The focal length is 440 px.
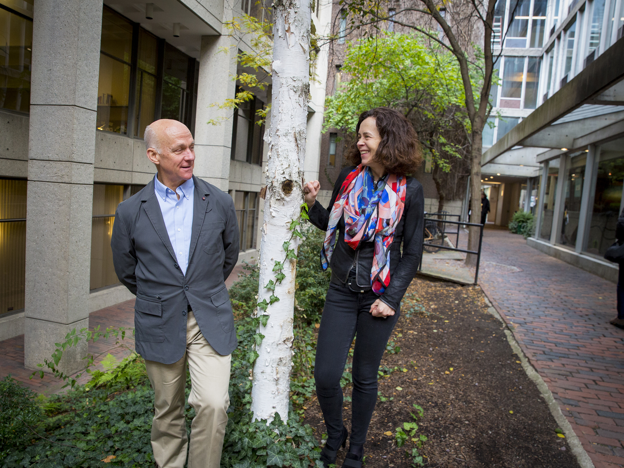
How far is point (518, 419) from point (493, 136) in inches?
1073

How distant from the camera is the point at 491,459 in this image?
306 centimetres

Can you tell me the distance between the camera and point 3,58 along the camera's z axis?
5816 mm

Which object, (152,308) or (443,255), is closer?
(152,308)

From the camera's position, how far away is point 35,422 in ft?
9.84

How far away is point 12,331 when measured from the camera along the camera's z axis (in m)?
6.02

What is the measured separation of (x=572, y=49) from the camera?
595 inches

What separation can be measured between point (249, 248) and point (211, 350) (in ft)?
40.8

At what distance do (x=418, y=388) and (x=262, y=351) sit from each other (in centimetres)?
209

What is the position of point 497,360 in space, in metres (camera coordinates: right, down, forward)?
(2.13, 1.45, 5.05)

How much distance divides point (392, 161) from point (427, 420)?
226cm

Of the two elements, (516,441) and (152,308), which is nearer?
(152,308)

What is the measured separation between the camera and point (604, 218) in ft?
37.3

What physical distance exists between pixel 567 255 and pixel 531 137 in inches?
150

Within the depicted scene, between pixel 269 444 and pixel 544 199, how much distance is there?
62.2ft

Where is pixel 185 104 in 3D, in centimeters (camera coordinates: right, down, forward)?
(-302, -309, 1036)

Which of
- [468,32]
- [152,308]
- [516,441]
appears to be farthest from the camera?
[468,32]

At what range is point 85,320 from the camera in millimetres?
5138

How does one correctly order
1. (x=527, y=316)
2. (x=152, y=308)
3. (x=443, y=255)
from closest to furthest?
(x=152, y=308), (x=527, y=316), (x=443, y=255)

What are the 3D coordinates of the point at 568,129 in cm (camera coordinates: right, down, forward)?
(800, -327, 1380)

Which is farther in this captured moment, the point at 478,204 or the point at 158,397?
the point at 478,204

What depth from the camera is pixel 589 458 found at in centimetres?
309

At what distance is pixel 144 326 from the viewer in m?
2.24
